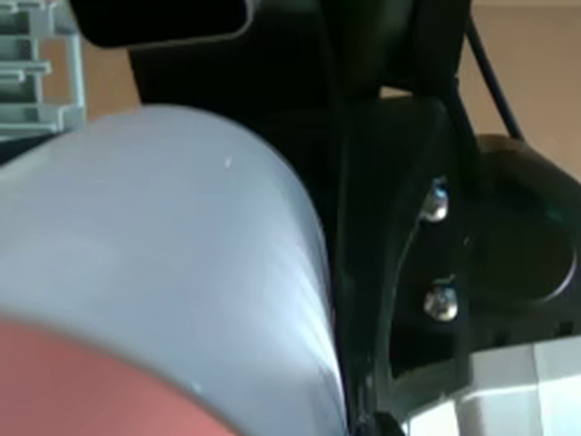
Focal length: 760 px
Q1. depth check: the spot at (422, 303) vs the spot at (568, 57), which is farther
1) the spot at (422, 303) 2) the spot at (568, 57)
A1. 2

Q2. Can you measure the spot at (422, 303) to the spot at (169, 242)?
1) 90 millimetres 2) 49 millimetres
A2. 1

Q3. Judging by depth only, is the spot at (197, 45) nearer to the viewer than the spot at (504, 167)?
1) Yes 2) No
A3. 1

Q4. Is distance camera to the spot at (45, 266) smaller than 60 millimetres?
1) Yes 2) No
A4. 2

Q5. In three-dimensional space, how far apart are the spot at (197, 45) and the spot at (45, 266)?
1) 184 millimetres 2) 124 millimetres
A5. 2

